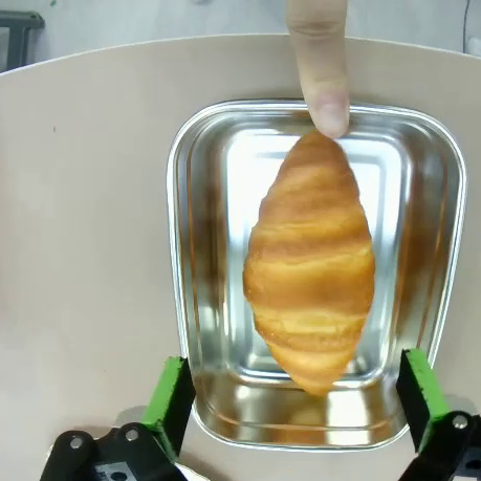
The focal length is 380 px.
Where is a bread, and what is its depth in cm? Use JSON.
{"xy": [309, 277], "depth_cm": 17.5}
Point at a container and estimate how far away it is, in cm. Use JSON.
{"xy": [182, 263], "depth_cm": 16.9}
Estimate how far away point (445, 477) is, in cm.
7.0
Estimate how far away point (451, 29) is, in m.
0.868
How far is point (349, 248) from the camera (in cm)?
17.4
